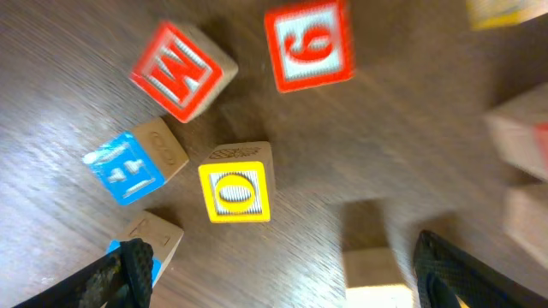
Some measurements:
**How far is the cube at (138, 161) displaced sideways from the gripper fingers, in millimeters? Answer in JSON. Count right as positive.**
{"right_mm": -62}

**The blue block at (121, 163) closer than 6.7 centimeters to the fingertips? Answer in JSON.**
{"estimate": false}

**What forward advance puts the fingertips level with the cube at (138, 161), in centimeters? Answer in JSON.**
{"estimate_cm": 4.3}

